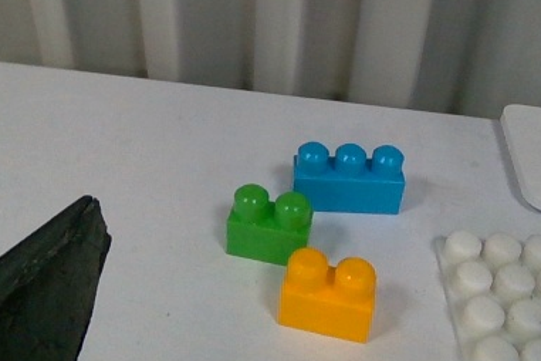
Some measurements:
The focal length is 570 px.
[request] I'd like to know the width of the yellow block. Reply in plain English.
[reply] For the yellow block, the width is 6.2 cm.
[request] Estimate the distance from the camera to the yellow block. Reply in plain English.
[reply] The estimated depth of the yellow block from the camera is 38.7 cm.
